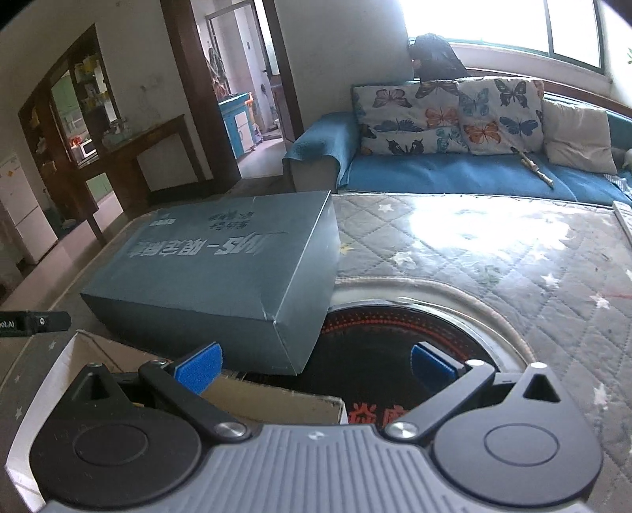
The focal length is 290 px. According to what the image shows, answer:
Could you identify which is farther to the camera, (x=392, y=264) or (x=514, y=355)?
(x=392, y=264)

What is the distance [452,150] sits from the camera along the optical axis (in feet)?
4.356

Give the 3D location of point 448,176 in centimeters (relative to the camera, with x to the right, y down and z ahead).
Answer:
(57.6, -40.8, 112.3)

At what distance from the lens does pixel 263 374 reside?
0.237m

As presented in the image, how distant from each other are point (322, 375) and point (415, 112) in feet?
5.179

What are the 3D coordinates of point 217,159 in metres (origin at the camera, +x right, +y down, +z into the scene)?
(-0.817, -0.946, 2.264)

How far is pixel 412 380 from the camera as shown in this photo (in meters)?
0.211

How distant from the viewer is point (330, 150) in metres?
1.132

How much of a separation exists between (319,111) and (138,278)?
1840 mm

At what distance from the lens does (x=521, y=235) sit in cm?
30.4

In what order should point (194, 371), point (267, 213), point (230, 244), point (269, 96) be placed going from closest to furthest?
point (194, 371)
point (230, 244)
point (267, 213)
point (269, 96)

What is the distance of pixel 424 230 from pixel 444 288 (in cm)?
10.3

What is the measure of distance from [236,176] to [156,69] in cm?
124.8

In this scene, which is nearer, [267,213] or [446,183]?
[267,213]

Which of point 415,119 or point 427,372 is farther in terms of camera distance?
point 415,119

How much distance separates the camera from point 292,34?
1420 millimetres

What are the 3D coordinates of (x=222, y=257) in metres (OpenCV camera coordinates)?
(-0.083, -0.012, 0.257)

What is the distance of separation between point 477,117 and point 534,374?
1.698 m

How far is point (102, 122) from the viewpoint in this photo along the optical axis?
221.6cm

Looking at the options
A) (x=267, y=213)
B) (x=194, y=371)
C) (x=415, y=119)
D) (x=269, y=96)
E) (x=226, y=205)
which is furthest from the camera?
(x=269, y=96)

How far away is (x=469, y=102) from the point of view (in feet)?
4.085

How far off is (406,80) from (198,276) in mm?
1835

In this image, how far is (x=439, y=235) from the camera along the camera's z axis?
336 millimetres
